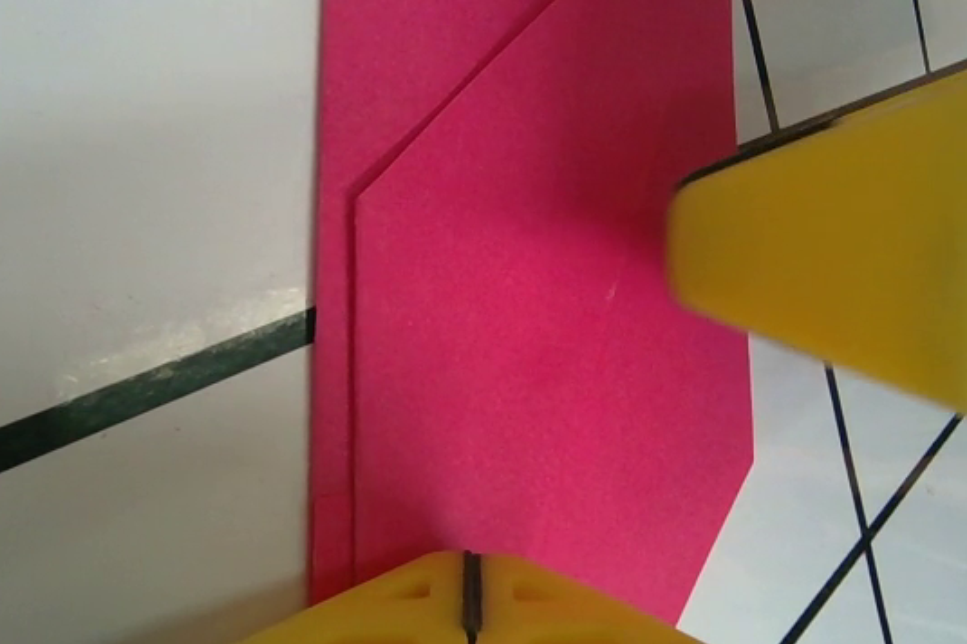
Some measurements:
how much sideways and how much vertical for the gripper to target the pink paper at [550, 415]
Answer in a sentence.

To center the pink paper at [550, 415] on the tool axis, the gripper moves 0.5 inches to the right and 0.5 inches up.

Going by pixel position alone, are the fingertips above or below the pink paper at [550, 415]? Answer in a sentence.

The fingertips appear below the pink paper at [550, 415] in the picture.

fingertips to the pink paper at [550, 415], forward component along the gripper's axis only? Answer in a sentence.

The forward distance from the fingertips along the approach axis to the pink paper at [550, 415] is 0.9 inches.

